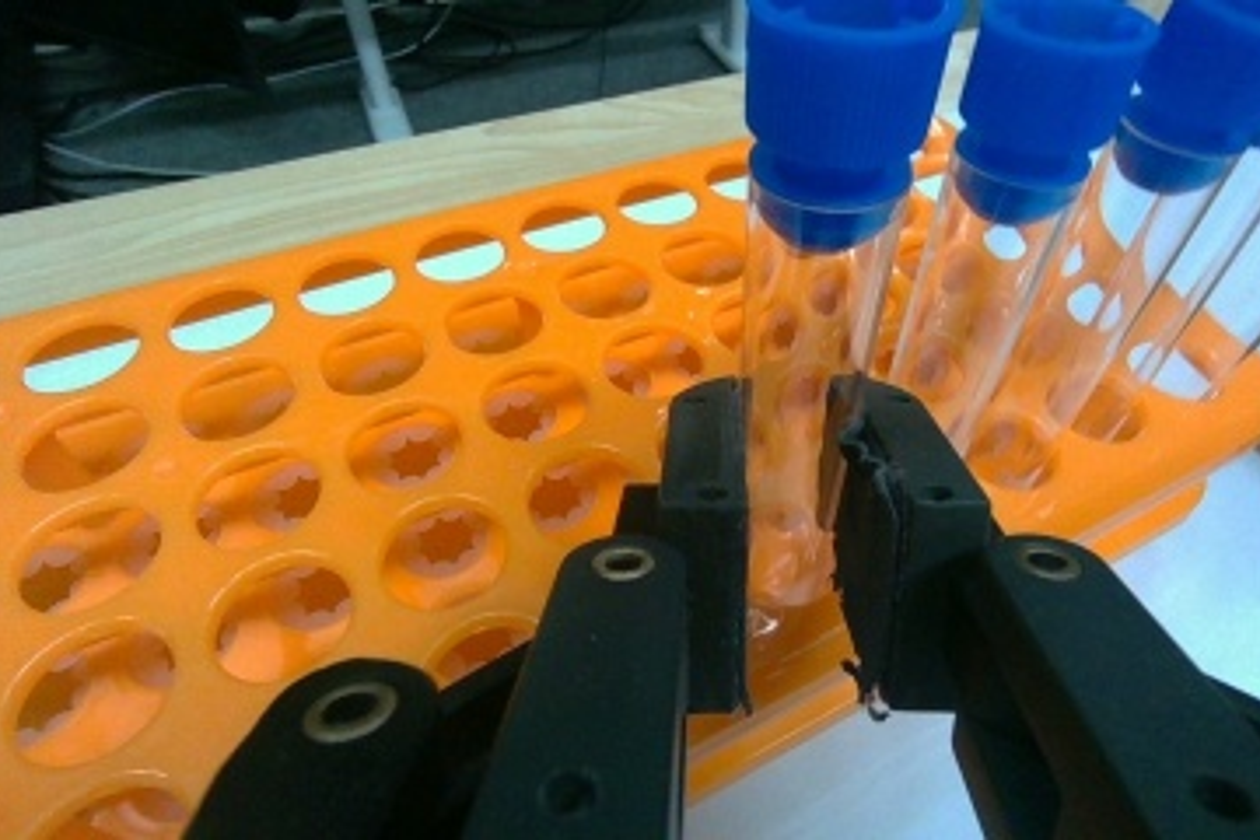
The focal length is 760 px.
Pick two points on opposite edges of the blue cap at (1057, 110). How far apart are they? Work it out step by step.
True size ≈ 1.5 cm
Opposite edges: (964, 85), (1112, 126)
Size in pixels = sqrt((1112 - 964)^2 + (126 - 85)^2) = 154 px
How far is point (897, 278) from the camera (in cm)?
16.1
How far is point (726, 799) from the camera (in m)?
0.137
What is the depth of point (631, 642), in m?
0.060
